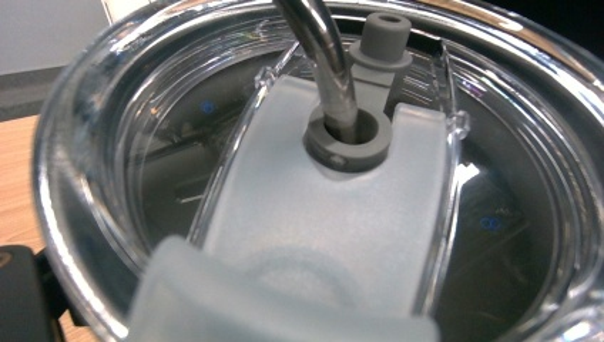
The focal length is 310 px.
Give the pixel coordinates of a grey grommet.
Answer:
(349, 134)

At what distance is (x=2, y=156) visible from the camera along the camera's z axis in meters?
0.373

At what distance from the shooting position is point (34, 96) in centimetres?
139.9

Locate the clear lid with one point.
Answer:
(177,164)

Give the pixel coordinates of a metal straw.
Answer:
[324,60]

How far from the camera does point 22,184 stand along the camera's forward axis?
34.8 centimetres

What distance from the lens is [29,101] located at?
1.374 metres
